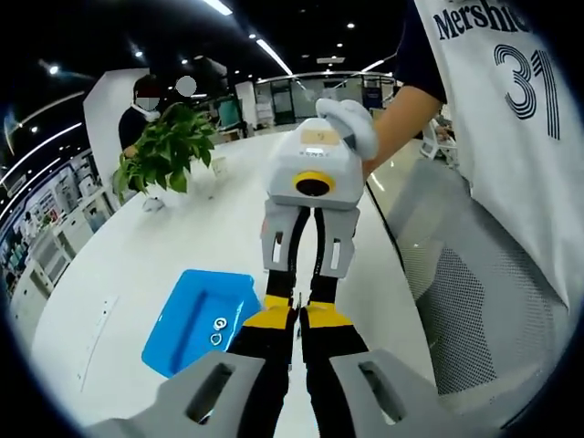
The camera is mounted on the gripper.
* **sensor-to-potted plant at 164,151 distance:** 0.407m
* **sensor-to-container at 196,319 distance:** 0.239m
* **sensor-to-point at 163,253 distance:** 0.389m
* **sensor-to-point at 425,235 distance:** 0.301m
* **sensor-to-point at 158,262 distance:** 0.361m
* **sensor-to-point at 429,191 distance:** 0.282m
